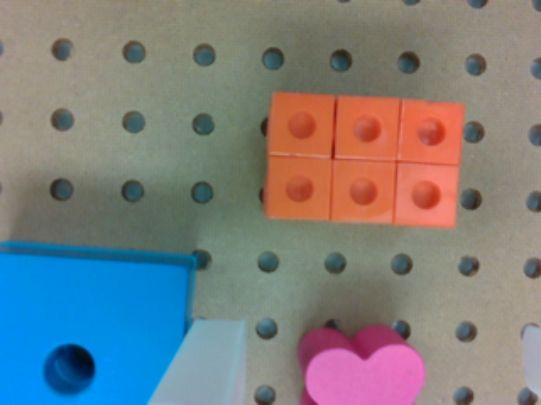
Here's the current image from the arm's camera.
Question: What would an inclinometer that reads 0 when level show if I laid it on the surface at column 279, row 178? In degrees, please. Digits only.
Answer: 4

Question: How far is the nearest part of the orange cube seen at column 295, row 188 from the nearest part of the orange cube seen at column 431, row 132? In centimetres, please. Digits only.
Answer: 2

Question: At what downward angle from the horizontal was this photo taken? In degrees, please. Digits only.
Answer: 87

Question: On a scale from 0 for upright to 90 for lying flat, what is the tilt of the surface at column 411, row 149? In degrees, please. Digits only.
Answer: 89

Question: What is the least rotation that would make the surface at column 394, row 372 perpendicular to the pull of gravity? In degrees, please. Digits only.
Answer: 1

